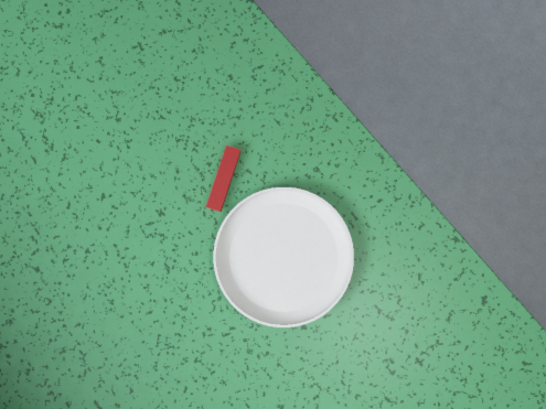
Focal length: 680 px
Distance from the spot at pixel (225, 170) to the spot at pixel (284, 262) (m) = 0.155
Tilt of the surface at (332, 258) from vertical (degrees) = 89
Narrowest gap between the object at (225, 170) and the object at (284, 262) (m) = 0.013
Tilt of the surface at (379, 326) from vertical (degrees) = 90
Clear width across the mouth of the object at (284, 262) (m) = 0.188
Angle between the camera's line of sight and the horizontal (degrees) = 83
